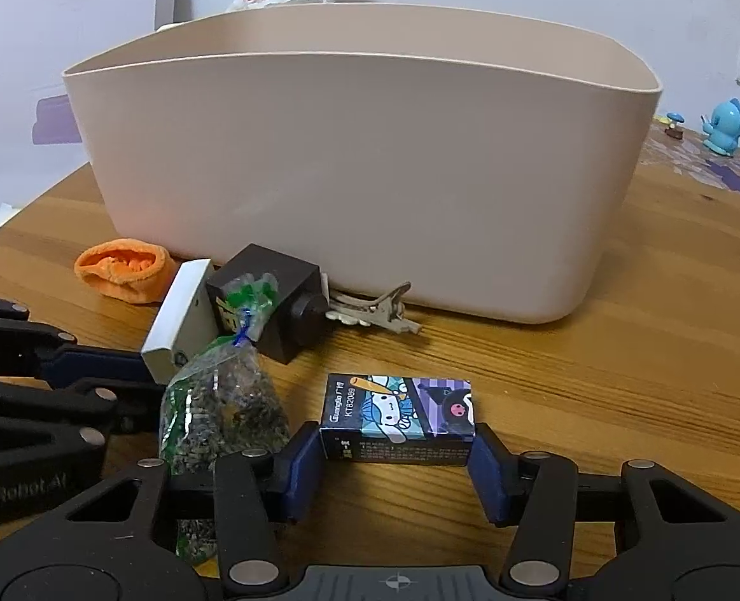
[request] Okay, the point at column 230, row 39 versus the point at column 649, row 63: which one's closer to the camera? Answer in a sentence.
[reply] Between the point at column 230, row 39 and the point at column 649, row 63, the one more in the foreground is the point at column 230, row 39.
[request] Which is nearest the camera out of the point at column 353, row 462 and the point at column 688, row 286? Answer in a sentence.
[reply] Looking at the point at column 353, row 462 and the point at column 688, row 286, the camera sits closer to the point at column 353, row 462.
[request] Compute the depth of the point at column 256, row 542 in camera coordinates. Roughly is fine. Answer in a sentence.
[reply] The range from the camera to the point at column 256, row 542 is 6 cm.
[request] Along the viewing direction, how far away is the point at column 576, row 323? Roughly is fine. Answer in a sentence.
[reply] The camera is separated from the point at column 576, row 323 by 21 cm.
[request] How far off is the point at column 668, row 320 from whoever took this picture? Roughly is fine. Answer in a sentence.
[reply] The distance between the lens and the point at column 668, row 320 is 21 cm.
